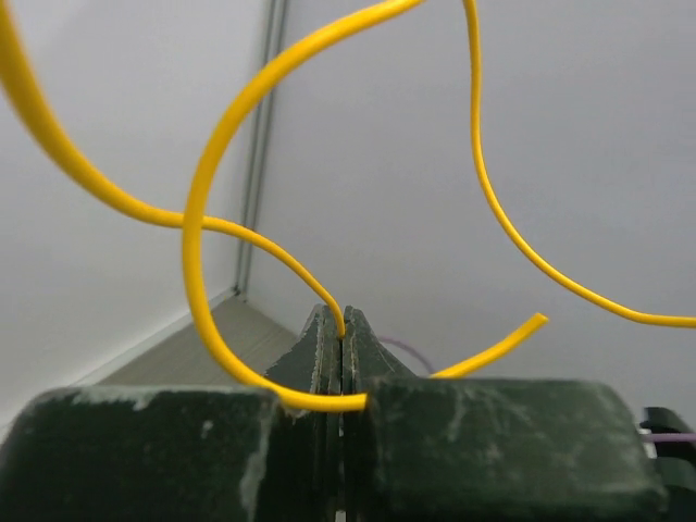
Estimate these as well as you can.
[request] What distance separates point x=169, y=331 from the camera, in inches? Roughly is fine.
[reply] Approximately 36in
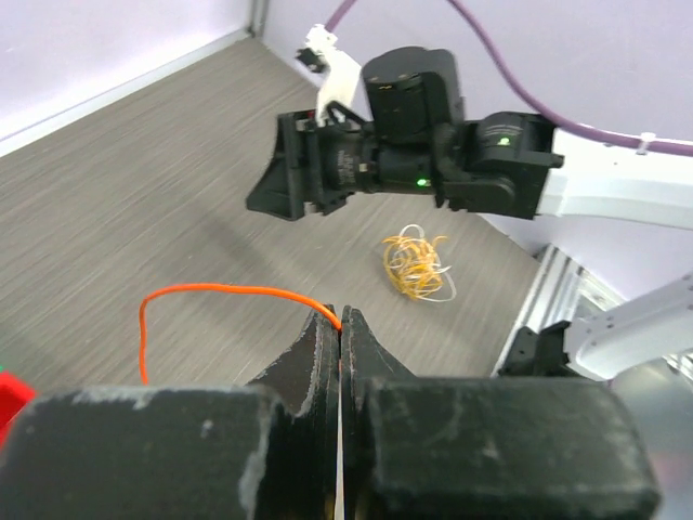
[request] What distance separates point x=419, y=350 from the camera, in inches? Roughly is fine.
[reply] Approximately 24in
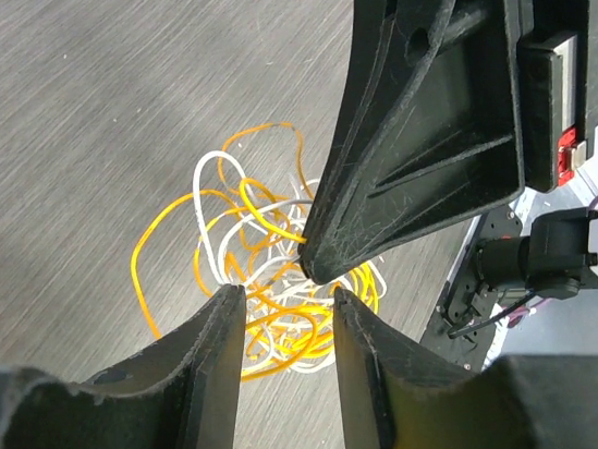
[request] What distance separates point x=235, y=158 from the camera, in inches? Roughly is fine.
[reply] Approximately 15in
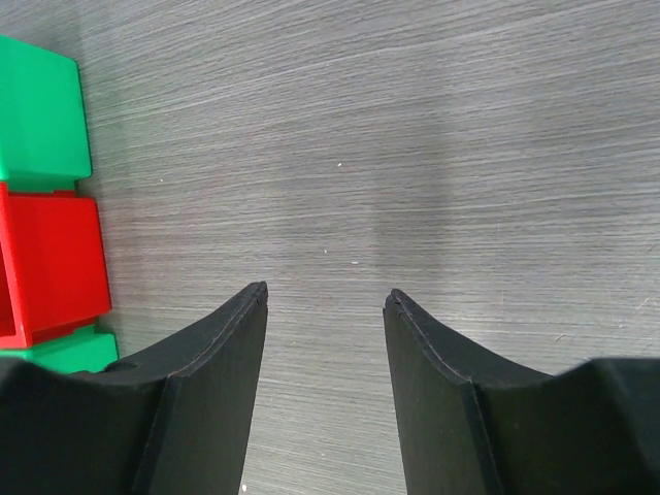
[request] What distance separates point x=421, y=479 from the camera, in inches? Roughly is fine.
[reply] Approximately 4in
